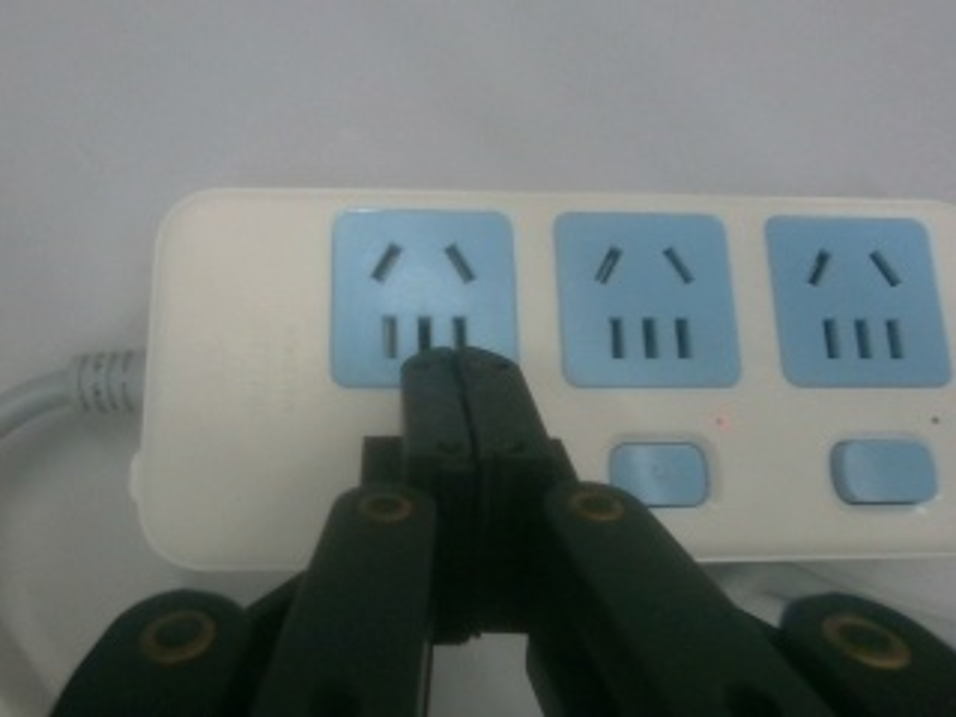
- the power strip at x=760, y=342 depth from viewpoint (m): 0.12
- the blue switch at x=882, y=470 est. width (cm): 1
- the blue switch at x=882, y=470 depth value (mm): 118
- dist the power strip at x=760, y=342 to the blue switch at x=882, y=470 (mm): 32
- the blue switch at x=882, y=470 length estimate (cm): 2
